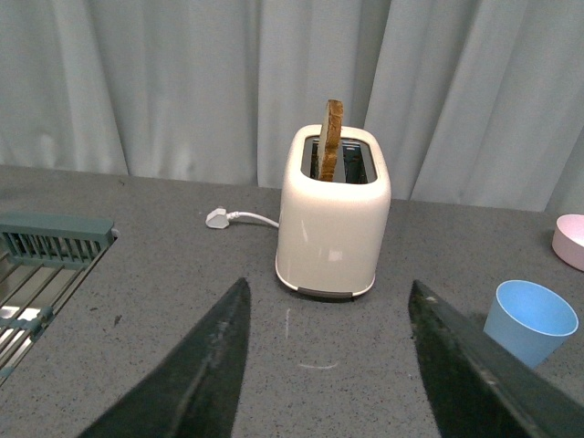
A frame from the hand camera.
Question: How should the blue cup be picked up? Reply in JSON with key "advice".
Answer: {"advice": "Grip it gently by its sides and keep it steady so it doesn't tip."}

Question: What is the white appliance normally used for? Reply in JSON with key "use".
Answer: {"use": "toasting bread"}

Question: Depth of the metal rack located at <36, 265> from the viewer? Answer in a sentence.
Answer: In this image, the depth of the metal rack located at <36, 265> is roughly 58.2 cm.

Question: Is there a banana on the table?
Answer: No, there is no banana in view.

